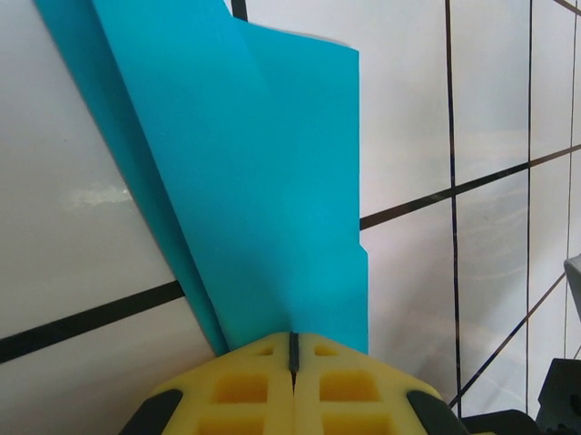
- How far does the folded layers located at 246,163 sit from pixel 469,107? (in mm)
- About 125 millimetres
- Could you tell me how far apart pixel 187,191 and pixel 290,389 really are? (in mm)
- About 43 millimetres
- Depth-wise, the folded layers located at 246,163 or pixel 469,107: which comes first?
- The folded layers located at 246,163
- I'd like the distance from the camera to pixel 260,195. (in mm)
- About 84 millimetres
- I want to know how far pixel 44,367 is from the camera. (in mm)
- About 61 millimetres
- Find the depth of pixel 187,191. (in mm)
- About 73 millimetres
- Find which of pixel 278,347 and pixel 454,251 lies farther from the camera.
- Pixel 454,251
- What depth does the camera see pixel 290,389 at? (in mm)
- About 64 millimetres
